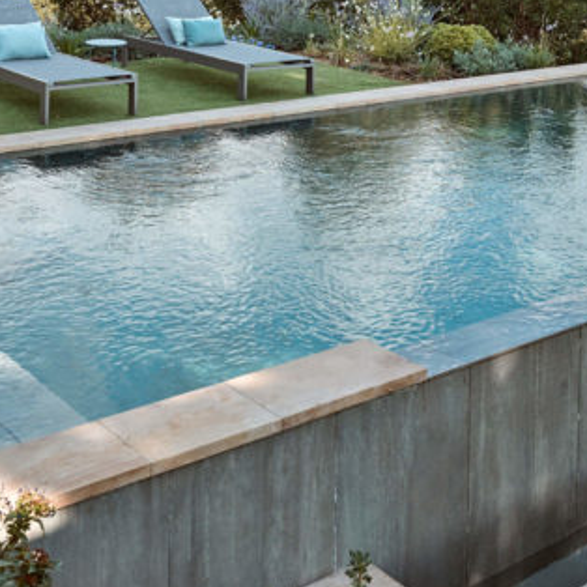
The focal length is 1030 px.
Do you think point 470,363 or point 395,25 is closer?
point 470,363

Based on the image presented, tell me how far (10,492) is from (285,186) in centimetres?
375

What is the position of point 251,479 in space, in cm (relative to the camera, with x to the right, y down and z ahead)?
(-12, 53, 303)

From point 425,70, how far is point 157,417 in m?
8.16

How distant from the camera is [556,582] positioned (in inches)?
146

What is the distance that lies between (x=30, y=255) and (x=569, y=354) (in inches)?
100

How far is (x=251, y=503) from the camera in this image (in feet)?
9.99

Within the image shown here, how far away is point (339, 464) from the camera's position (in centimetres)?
321

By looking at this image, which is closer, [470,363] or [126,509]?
[126,509]

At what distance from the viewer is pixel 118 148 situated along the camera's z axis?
7035 mm

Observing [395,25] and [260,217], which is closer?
[260,217]

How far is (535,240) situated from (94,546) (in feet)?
10.3

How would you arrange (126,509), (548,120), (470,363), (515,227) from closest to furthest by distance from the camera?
1. (126,509)
2. (470,363)
3. (515,227)
4. (548,120)

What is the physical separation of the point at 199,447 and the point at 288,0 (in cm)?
1035

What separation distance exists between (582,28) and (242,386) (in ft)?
34.7

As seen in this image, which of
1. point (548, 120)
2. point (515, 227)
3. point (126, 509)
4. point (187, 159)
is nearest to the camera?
point (126, 509)

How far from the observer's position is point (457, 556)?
3.57 m

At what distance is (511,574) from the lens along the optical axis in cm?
373

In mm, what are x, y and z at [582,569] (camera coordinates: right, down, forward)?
(1028, 974, 3769)

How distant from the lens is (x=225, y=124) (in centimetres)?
774

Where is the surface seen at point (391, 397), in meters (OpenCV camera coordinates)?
(0.31, 0.32, 3.28)

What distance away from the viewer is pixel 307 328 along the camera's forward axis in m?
4.14

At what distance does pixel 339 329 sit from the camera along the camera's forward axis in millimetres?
4114
